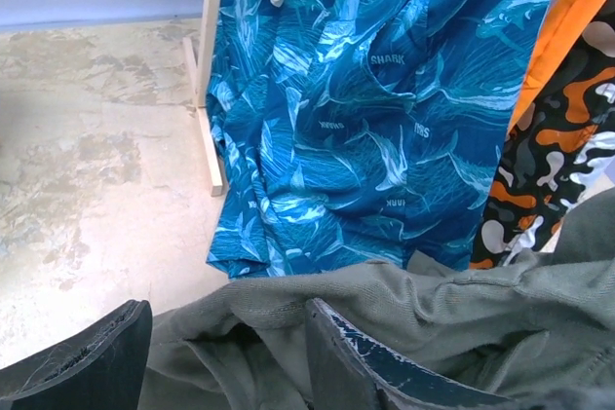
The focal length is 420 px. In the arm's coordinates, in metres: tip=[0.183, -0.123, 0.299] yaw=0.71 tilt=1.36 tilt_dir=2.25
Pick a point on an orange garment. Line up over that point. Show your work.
Orange garment: at (568, 18)
Spot straight below the gripper: (222, 322)
Offset right in the image: about 0.243 m
Offset up in the image: about 0.237 m
Image right, in the arm's axes = (cos(yaw), sin(yaw)) = (cos(0.71), sin(0.71)) = (0.758, 0.652)
Image up, in the arm's axes = (-sin(yaw), cos(yaw)) = (-0.652, 0.758)
Move = offset right * image right + offset up * image up = 0.243 * (0.758, 0.652) + 0.237 * (-0.652, 0.758) = (0.030, 0.338) m
Goal = tip + move = (0.183, -0.123) + (0.030, 0.338) = (0.213, 0.215) m
Distance to move = sqrt(0.030^2 + 0.338^2) = 0.339 m
Lined up before moving (within 0.02 m)? 0.339 >= 0.02, so no
